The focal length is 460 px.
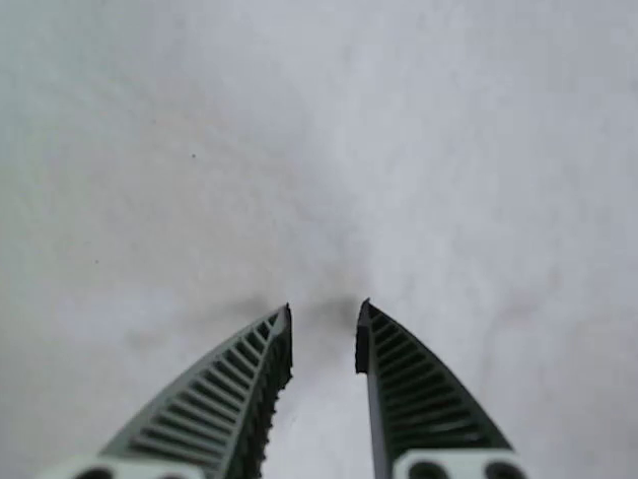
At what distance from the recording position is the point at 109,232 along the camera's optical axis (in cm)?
12.6

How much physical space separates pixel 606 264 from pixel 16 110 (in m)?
0.17

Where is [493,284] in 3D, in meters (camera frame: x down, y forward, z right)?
(0.013, 0.129, 0.049)

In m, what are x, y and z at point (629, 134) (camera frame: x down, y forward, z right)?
(-0.028, 0.123, 0.083)

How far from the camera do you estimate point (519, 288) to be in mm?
129

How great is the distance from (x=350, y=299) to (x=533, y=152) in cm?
6.3

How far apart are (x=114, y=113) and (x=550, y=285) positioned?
12.8 cm

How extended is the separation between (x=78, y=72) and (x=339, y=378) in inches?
4.27

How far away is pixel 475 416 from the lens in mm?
87

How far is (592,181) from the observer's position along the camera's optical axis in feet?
0.41

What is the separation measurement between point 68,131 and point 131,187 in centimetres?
2.1

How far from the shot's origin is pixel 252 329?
110 millimetres

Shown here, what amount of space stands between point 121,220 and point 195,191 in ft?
0.07

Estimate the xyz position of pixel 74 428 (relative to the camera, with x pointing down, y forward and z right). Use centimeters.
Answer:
(5.5, 13.3, -7.1)

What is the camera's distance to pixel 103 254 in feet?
0.41

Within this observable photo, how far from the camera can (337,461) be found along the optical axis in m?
0.14

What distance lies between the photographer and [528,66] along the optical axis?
0.397 feet

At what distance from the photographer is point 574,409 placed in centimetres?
13.4
